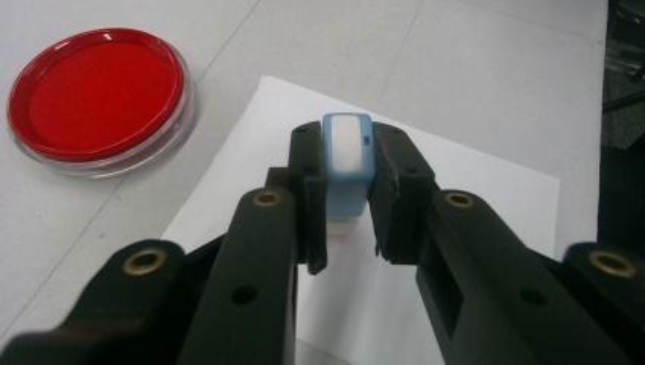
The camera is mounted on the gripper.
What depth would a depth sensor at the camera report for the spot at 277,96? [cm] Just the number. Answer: 16.8
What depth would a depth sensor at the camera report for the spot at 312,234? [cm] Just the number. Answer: 9.0
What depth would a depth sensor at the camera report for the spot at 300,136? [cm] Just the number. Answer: 10.7
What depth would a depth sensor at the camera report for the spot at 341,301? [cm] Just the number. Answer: 12.6
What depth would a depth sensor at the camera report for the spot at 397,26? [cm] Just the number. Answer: 19.3
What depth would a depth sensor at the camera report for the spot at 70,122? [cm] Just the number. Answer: 14.4
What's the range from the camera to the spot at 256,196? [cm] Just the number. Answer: 8.1
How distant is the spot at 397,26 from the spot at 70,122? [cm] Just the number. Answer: 17.6
